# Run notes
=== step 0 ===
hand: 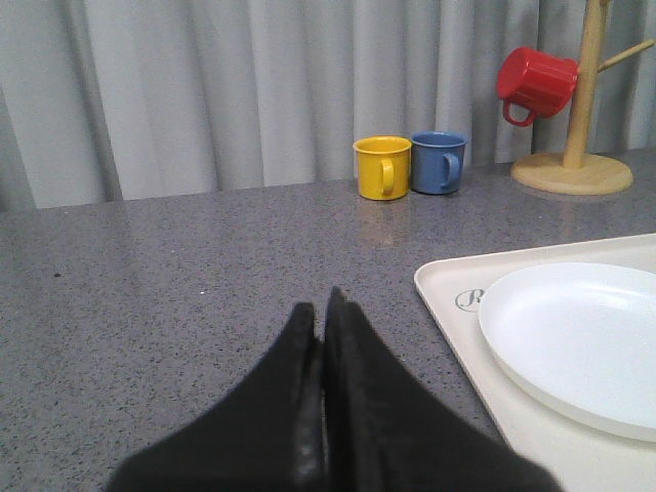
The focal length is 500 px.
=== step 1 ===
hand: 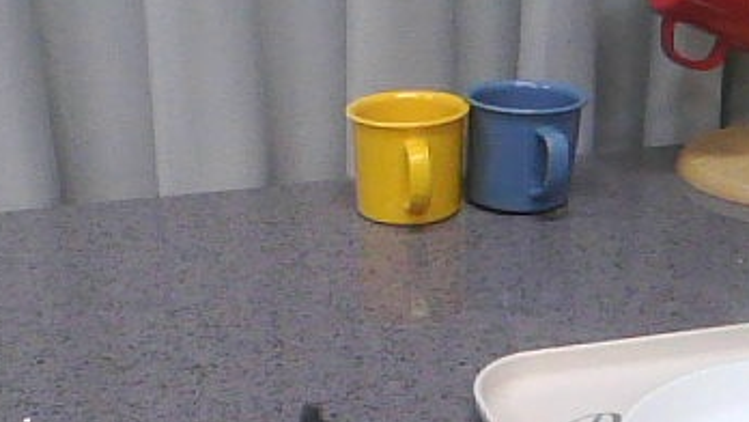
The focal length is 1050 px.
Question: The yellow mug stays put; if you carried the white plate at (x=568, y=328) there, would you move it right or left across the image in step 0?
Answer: Left.

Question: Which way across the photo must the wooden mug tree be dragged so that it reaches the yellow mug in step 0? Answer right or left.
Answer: Left.

